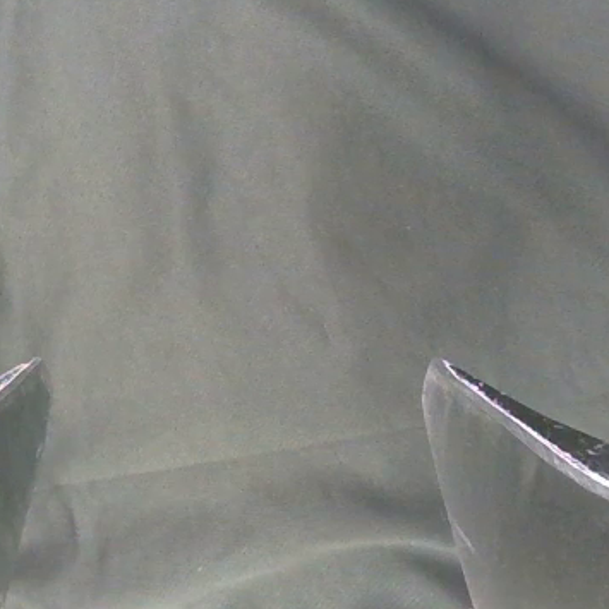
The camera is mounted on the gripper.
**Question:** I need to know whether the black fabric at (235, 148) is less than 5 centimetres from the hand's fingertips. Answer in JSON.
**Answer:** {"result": false}

